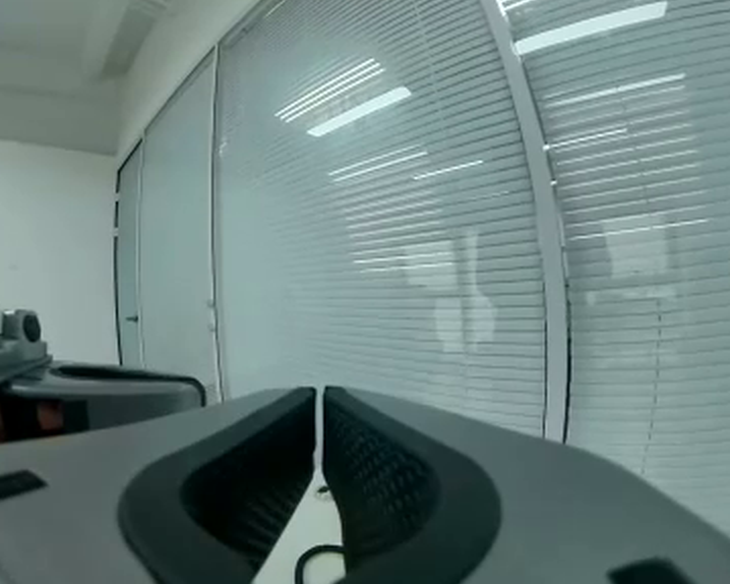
Q: The spot at column 218, row 395 is it farther from camera than the spot at column 98, row 149?
A: nope
Q: does the spot at column 602, row 117 sit further than 7.2 in away from the lens
A: yep
Q: Ranking the spot at column 98, row 125 and the spot at column 531, row 377 by distance from the camera, which comes out farther?
A: the spot at column 98, row 125
Q: Who is nearer to the camera, the spot at column 379, row 314 or the spot at column 521, row 324?
A: the spot at column 521, row 324
